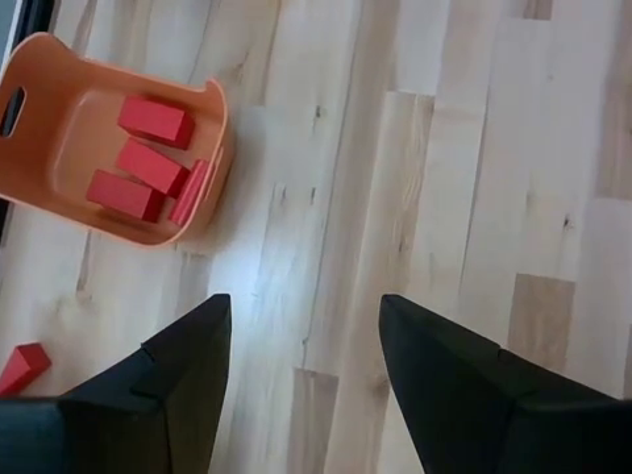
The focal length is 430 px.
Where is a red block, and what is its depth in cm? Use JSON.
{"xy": [153, 120], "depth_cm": 38.8}
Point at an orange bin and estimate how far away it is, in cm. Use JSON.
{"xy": [38, 159], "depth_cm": 41.4}
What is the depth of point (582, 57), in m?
0.366
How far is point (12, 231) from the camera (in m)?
0.434
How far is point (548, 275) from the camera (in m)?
0.353
